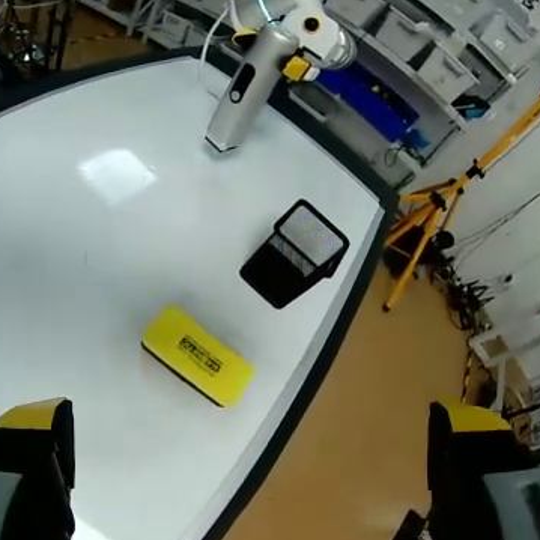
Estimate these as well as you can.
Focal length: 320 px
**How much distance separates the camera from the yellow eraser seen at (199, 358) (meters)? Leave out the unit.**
0.289

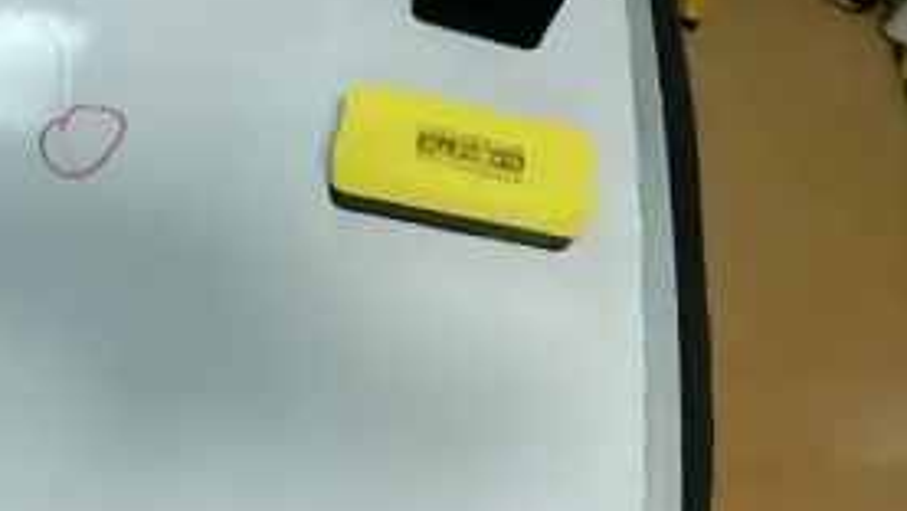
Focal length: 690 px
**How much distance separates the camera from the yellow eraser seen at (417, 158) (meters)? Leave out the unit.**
0.268

